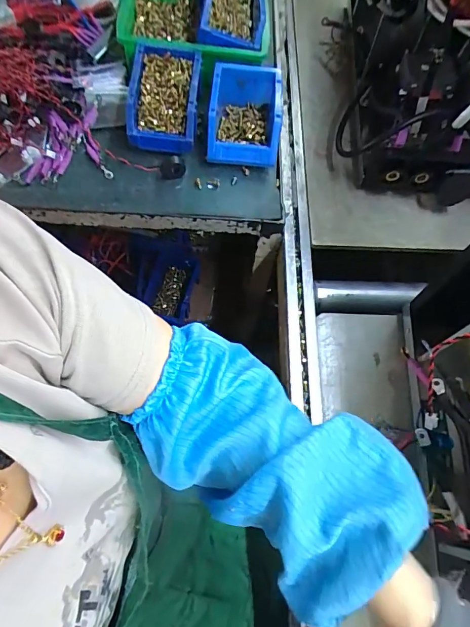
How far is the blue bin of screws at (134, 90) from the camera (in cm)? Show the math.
Endpoints: (163, 48), (163, 153)
Physical size ≈ 16.8 cm
Size in pixels = 153 - 48 = 105 px
Focal length ≈ 390 px
Depth = focal length * physical size / size in pixels = 390 * 16.8 / 105 = 62.4 cm
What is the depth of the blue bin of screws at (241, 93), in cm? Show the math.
Endpoints: (243, 65), (243, 166)
Physical size ≈ 16.2 cm
Size in pixels = 166 - 65 = 101 px
Depth = focal length * physical size / size in pixels = 390 * 16.2 / 101 = 62.6 cm
